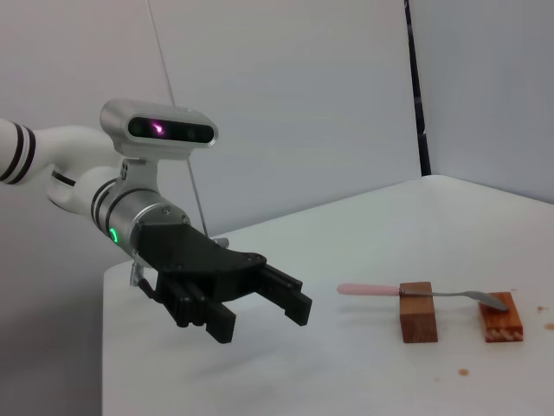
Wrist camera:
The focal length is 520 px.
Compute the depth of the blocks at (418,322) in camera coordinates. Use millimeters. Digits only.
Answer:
449
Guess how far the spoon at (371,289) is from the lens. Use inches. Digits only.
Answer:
20.2
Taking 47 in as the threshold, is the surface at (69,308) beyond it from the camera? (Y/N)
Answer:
N
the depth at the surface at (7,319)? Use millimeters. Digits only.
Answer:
781
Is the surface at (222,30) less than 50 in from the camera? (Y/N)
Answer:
Y
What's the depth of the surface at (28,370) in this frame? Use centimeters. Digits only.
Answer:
81.1
